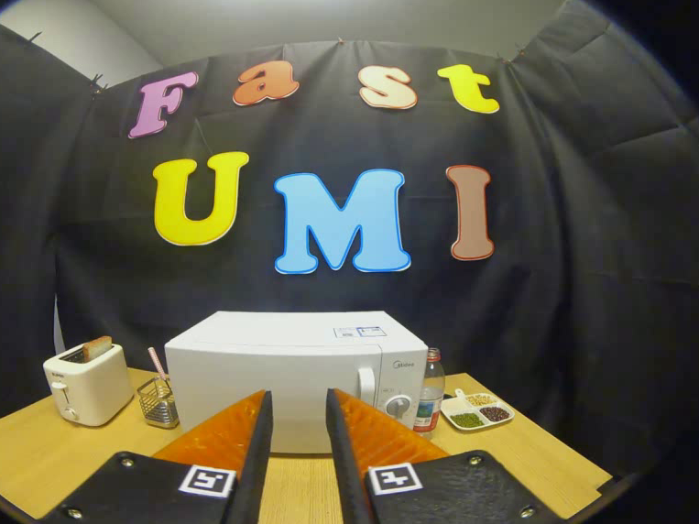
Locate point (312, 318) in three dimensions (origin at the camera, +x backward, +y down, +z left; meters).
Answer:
(-0.551, 0.121, 0.067)

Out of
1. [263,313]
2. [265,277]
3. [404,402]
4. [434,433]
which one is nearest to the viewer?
[404,402]

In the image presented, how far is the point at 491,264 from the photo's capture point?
75.7cm

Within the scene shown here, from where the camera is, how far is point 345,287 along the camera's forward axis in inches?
29.90

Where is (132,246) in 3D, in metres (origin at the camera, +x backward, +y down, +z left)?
(-0.724, -0.060, 0.639)

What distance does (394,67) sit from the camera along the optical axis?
801 millimetres

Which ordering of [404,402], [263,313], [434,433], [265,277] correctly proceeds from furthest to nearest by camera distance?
[265,277], [263,313], [434,433], [404,402]

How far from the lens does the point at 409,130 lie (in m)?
0.777

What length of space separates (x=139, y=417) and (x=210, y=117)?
97.1 centimetres

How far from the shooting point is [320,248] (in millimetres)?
759

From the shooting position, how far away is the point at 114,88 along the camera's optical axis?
29.65 inches

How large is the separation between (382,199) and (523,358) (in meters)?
0.655

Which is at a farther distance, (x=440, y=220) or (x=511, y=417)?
(x=440, y=220)

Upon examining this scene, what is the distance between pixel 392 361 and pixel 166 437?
43.7 cm

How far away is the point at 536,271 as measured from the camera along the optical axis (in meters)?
0.727

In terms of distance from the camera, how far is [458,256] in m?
0.755

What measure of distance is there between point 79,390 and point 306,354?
443 millimetres

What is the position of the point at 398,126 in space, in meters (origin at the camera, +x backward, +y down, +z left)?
(-0.778, -0.443, -0.155)

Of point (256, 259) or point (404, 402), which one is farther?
point (256, 259)

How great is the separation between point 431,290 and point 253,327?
470mm

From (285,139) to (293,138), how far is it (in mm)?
24

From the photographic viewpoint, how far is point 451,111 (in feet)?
2.568

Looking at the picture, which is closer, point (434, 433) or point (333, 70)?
point (434, 433)
